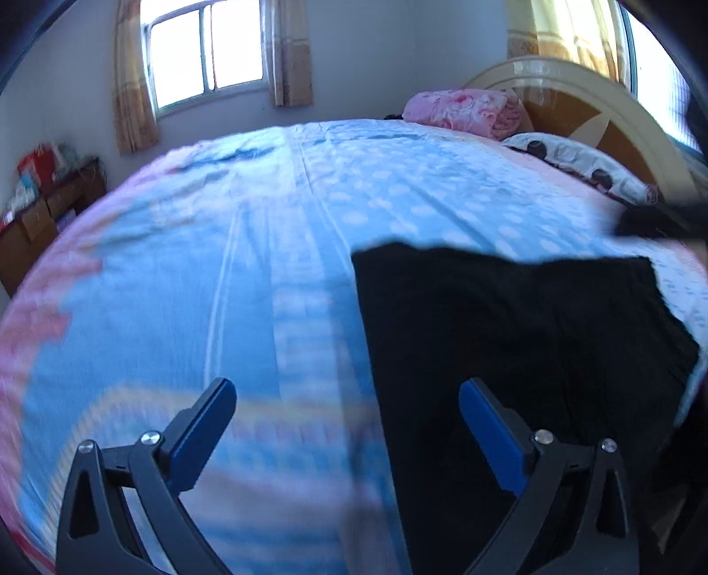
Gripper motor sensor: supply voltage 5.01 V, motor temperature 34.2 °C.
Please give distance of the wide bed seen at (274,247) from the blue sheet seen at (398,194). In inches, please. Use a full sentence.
The direct distance between the wide bed seen at (274,247) and the blue sheet seen at (398,194) works out to 8.0 in.
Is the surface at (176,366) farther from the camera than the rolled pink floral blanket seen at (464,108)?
No
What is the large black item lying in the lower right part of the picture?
A piece of black fabric
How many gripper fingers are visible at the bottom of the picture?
Two
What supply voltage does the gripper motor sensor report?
5.01 V
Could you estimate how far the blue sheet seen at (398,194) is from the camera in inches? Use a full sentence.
The distance between the camera and the blue sheet seen at (398,194) comes out to 14.4 in.
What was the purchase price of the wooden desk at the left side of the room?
The price of the desk cannot be determined from the photo.
